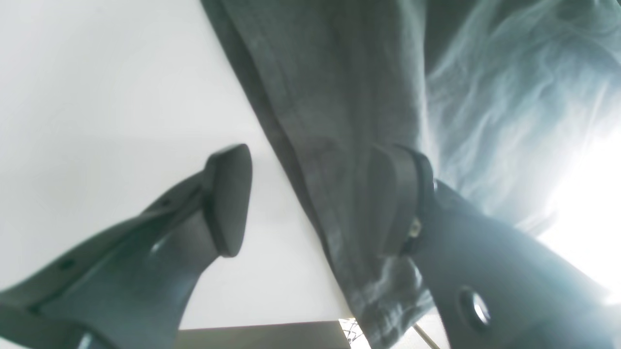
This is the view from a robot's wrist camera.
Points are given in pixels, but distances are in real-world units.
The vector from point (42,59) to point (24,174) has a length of 44 mm.
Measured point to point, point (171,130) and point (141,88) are 18 mm apart.
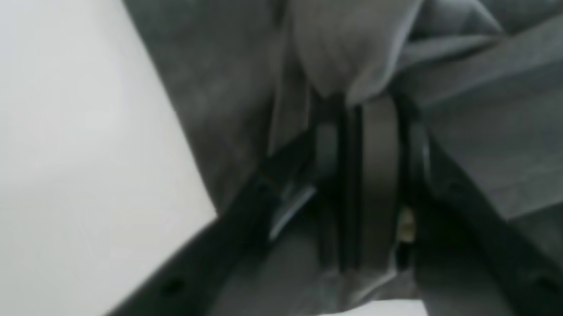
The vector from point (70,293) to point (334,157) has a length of 97 mm.
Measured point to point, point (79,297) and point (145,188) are 41 mm apart.
